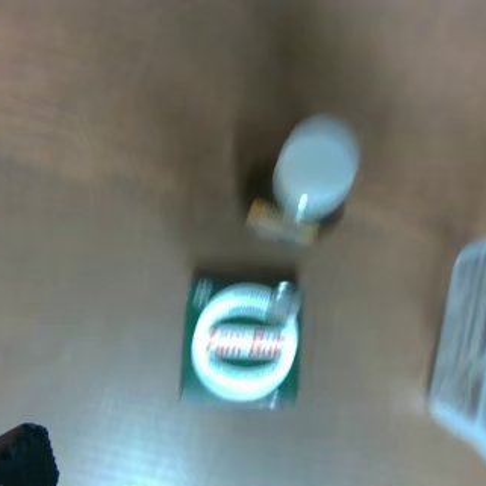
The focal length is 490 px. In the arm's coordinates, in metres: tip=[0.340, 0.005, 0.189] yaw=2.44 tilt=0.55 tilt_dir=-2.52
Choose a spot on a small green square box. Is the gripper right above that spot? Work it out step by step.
Small green square box: at (243, 332)
Where the gripper would land: (224, 361)
Error right in the picture ≈ 0.009 m
Error up in the picture ≈ 0.016 m
Picture right, in the arm's axes = (cos(yaw), sin(yaw)) = (cos(2.44), sin(2.44)) = (-0.764, 0.645)
Picture up, in the arm's axes = (-sin(yaw), cos(yaw)) = (-0.645, -0.764)
Move = error right · picture right + error up · picture up = 0.009 · (-0.764, 0.645) + 0.016 · (-0.645, -0.764) = (-0.017, -0.006) m
Goal = tip + move = (0.340, 0.005) + (-0.017, -0.006) = (0.323, -0.001) m
Length of the move = √((-0.017)² + (-0.006)²) = 0.018 m
Lined up (within 0.02 m)? 0.018 < 0.02, so yes
